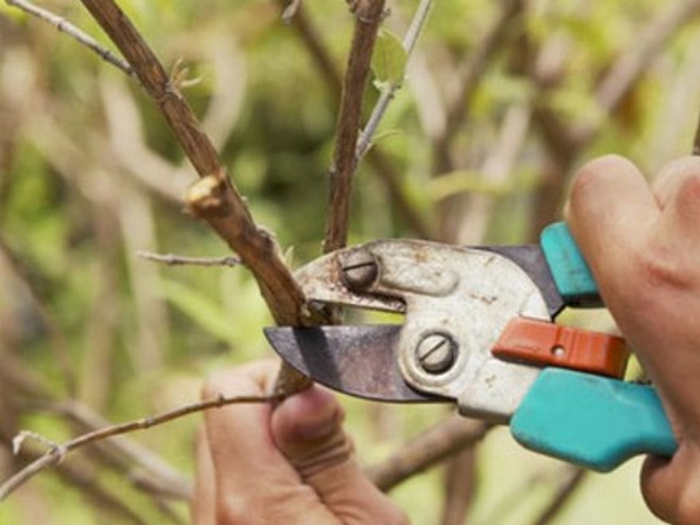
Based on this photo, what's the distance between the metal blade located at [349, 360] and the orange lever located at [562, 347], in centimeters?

7.0cm

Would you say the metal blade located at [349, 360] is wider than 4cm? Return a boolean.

false

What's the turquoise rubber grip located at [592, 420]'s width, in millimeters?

27mm

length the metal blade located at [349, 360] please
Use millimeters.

61mm

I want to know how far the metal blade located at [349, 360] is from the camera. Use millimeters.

709mm

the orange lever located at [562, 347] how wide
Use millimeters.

12mm

